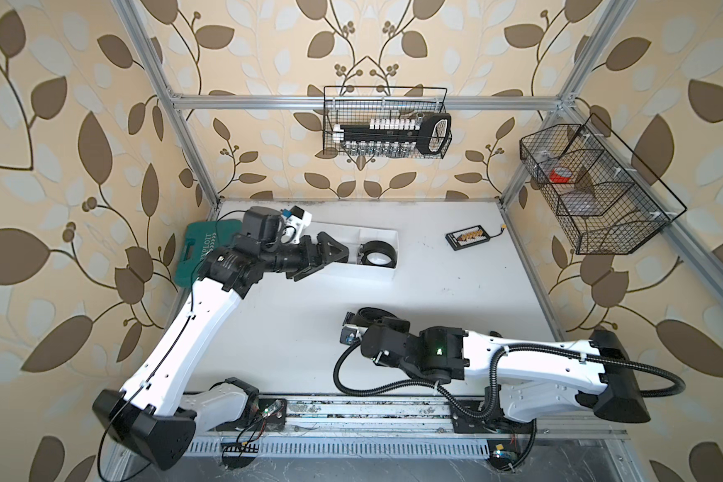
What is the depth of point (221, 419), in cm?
57.9
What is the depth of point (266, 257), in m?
0.557
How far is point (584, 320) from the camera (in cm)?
87.4
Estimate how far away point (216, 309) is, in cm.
44.3
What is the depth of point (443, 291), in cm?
97.9
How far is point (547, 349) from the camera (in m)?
0.444
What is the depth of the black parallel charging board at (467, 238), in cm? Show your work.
Endpoints: (448, 243), (486, 232)
Real size ≈ 14.6 cm
Size in pixels = √((486 - 448)² + (243 - 232)²) = 40 px
Focal length ≈ 310 px
Depth = focal length · real size / size in pixels = 310 · 14.6 / 40 = 113.2 cm
